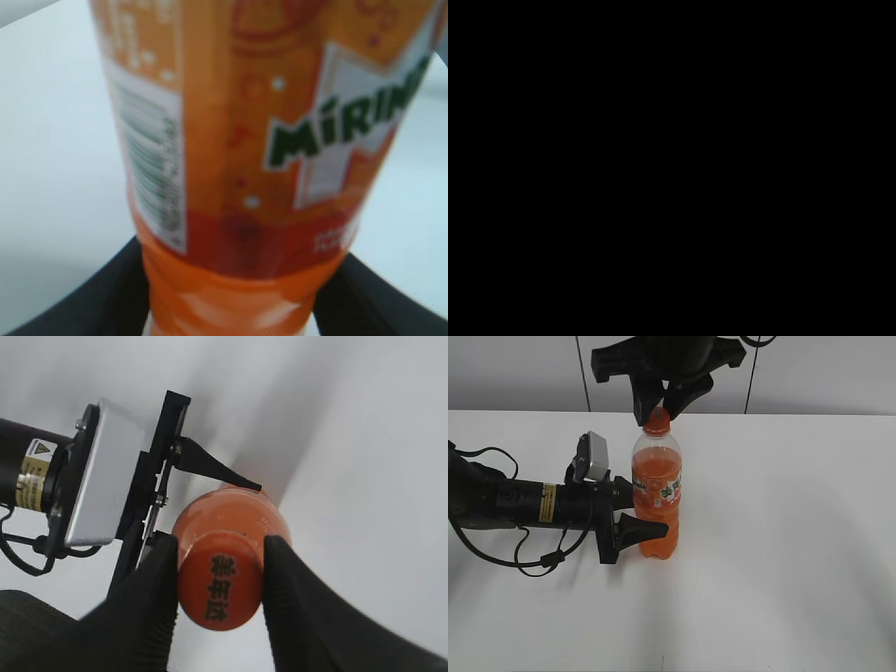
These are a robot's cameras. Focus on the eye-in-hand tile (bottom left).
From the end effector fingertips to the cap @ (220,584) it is 1.4 cm.
